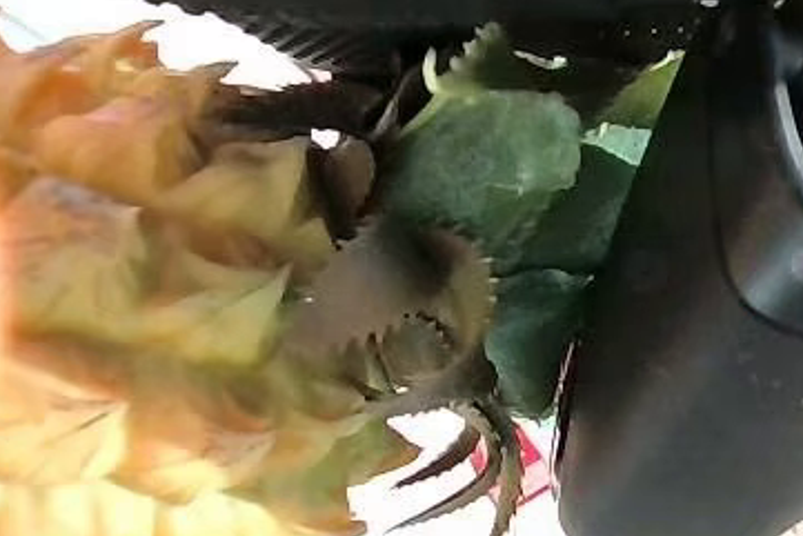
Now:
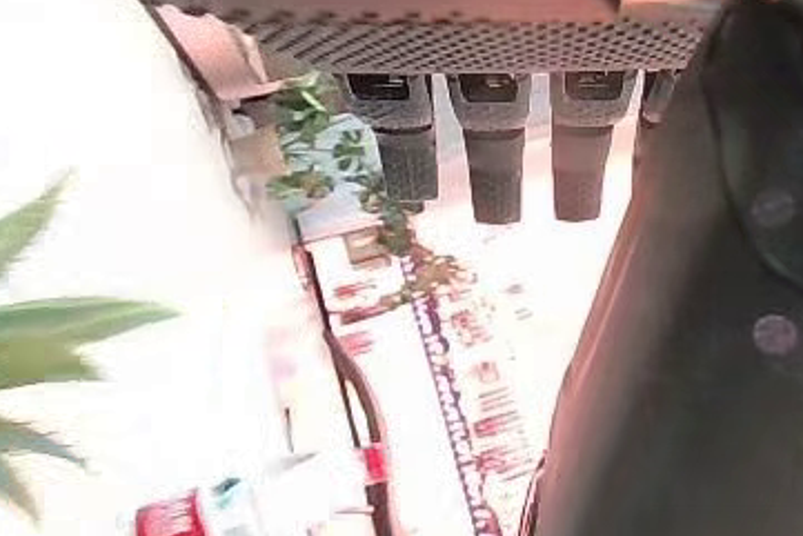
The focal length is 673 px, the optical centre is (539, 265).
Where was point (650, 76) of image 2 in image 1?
moved
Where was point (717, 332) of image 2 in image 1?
on the gripper
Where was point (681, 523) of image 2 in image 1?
on the gripper
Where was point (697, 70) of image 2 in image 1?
on the gripper
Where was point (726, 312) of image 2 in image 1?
on the gripper
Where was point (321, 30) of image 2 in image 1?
on the gripper
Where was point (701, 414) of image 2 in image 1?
on the gripper
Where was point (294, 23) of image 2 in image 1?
on the gripper
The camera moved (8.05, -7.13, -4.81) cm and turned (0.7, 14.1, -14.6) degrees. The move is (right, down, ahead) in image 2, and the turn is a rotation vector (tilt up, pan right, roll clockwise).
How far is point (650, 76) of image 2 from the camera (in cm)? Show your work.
In image 1: it moved, so can't triangulate
Estimated depth ≈ 12.1 cm
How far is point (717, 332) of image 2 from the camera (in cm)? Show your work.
In image 1: it moves with the camera, so can't triangulate
Estimated depth ≈ 5.9 cm
